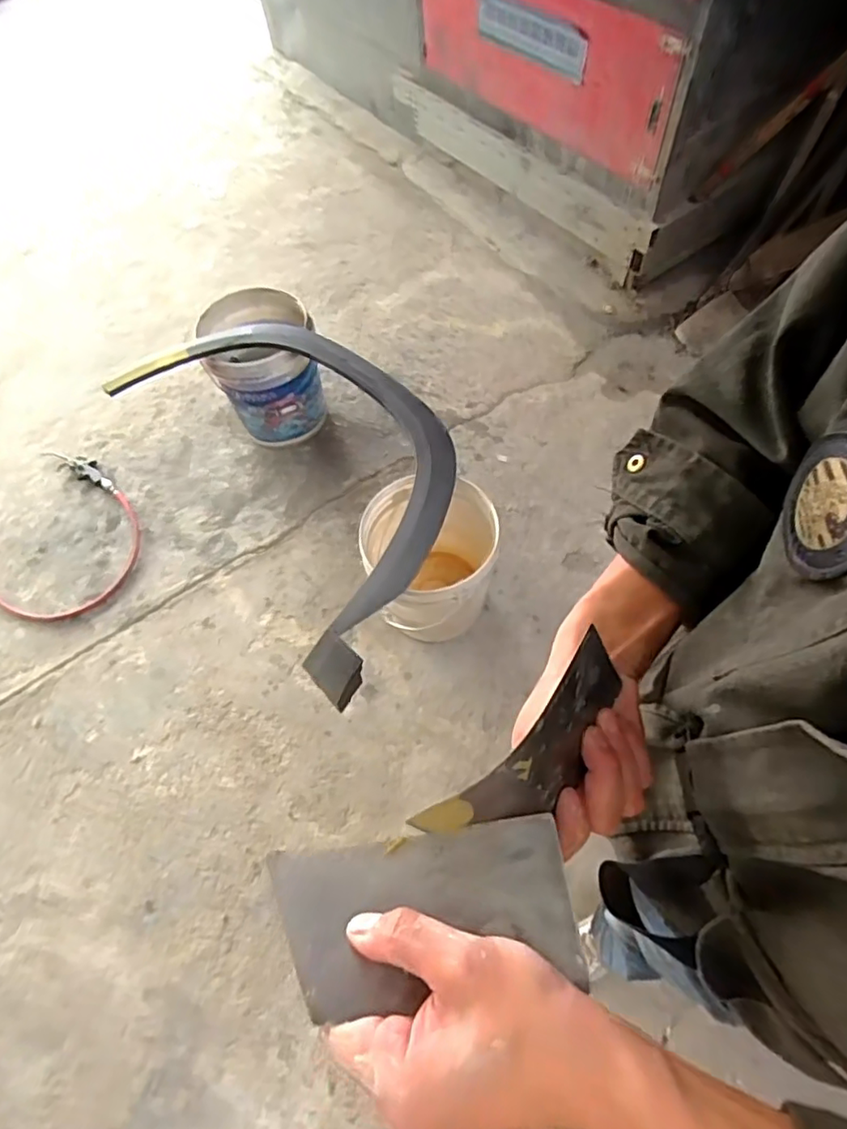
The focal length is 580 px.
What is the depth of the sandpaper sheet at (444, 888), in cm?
27.2
